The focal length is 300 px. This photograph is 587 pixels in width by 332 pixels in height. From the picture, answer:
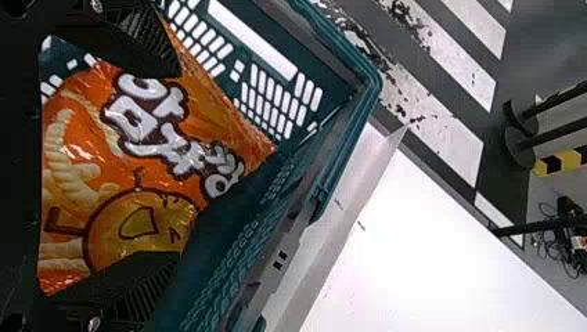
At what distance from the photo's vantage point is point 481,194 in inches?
69.09

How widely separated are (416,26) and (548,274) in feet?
5.877

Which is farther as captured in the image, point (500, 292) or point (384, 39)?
point (384, 39)

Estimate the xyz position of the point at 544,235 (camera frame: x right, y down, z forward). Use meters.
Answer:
(1.601, 0.455, 1.896)

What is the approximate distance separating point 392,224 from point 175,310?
268 millimetres

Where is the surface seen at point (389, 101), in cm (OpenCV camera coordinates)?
(53.6, -35.3, 167.5)

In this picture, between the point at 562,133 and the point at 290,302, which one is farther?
the point at 562,133

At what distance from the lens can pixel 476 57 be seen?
235.4 centimetres

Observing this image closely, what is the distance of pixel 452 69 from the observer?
6.930 feet

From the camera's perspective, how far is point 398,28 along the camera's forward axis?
198.9 centimetres

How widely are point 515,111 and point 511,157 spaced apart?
0.490m

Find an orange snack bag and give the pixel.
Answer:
[139,166]

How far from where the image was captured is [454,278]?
15.64 inches

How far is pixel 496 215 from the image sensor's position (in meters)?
1.747

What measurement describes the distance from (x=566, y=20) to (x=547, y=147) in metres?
3.022

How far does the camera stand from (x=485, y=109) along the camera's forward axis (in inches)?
83.65

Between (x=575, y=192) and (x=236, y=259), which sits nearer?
(x=236, y=259)

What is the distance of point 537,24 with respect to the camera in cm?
329.5
